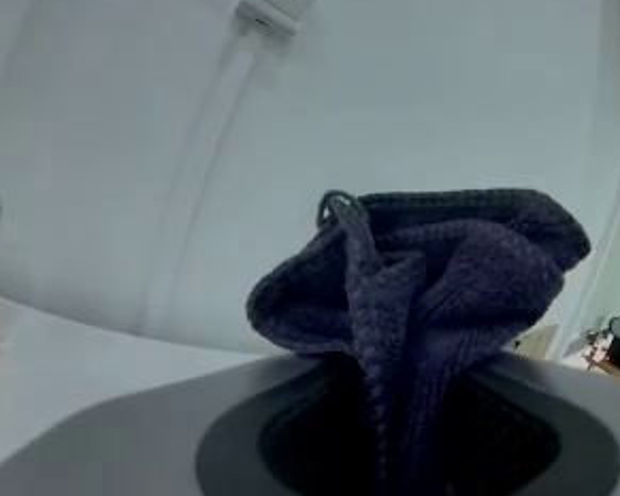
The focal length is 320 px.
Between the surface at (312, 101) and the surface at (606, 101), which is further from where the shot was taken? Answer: the surface at (606, 101)
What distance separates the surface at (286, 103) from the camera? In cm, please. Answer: 45.5 cm
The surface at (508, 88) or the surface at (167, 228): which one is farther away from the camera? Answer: the surface at (508, 88)
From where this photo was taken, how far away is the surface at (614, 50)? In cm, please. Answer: 78.7 cm
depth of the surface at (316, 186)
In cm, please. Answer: 52.5 cm
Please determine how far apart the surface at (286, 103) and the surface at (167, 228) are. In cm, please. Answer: 24.9 cm
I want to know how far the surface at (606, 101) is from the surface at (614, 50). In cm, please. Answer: 24.7 cm
